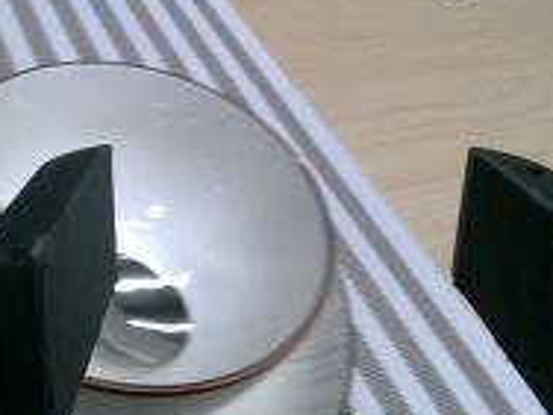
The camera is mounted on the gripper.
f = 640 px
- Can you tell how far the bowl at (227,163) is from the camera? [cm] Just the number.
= 21.7
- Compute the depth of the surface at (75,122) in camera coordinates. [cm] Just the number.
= 20.0
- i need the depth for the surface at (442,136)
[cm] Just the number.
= 38.9
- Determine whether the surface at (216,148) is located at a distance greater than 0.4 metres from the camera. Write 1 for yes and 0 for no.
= 0
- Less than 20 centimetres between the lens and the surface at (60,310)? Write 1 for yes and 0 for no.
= 1
